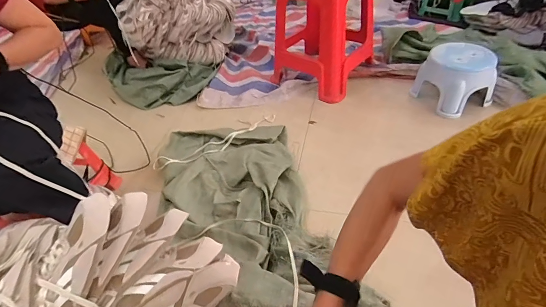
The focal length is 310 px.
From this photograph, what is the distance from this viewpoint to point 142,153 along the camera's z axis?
1306mm

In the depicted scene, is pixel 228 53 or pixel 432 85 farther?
pixel 228 53

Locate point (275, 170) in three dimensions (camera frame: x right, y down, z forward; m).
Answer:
(0.007, 0.054, 0.982)

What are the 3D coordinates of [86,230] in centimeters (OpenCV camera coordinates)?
(-27.7, 11.4, 45.8)

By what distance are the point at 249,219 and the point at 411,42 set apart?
4.077ft

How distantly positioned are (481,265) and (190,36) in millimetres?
1677

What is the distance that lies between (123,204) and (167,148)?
2.297ft

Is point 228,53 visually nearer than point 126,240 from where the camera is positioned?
No

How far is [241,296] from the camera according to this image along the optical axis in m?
0.674

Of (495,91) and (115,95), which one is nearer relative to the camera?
(495,91)

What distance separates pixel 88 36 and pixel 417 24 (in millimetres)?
2131

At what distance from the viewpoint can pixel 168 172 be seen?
110.9 centimetres

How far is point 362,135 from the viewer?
124.6 cm

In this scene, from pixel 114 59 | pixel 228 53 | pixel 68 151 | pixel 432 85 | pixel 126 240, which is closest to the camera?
pixel 126 240

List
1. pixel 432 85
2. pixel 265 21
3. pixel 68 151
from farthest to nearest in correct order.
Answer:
pixel 265 21 → pixel 432 85 → pixel 68 151

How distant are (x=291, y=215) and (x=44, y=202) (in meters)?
0.605

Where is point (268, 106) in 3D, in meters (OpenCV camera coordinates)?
(-0.020, -0.210, 1.383)

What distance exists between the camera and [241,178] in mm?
1029

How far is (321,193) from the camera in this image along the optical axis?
101.4 cm

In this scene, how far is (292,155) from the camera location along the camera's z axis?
1.169m

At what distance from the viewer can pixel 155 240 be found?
50.6 centimetres

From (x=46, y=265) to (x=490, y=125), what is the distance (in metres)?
0.557

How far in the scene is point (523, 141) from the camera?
192 millimetres
